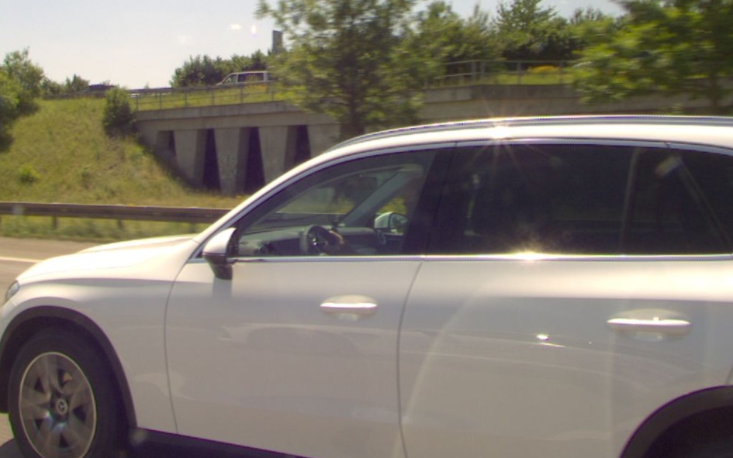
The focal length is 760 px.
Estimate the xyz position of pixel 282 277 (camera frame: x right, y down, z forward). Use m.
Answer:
(-0.35, 0.19, 3.11)

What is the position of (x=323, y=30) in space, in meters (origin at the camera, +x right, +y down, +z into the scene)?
(-1.19, -5.22, 20.51)

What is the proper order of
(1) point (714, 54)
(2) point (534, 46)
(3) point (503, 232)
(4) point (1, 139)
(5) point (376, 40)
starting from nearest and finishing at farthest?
(3) point (503, 232) < (1) point (714, 54) < (5) point (376, 40) < (4) point (1, 139) < (2) point (534, 46)

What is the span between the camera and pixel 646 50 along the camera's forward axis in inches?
776

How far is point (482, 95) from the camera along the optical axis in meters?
32.3

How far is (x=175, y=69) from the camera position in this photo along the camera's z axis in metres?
64.5

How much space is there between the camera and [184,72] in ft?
213

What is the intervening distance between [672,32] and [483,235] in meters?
15.9

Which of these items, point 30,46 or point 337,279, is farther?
point 30,46

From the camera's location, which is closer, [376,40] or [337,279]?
[337,279]

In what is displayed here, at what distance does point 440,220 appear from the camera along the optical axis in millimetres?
2895

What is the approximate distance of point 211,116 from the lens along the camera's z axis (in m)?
42.0

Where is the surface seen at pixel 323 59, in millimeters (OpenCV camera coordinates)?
(-1193, -4437, 20512)

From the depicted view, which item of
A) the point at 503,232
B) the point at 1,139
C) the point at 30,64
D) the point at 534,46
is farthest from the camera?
the point at 534,46

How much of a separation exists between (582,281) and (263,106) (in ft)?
122

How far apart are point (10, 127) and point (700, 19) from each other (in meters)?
35.5

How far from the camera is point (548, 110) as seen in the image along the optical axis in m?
35.4

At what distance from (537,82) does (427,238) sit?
3609 cm

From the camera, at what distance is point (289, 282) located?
3082mm

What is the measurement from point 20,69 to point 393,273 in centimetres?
4738

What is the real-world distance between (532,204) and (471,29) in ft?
115

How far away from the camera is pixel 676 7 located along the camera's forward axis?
761 inches

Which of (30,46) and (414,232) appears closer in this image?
(414,232)
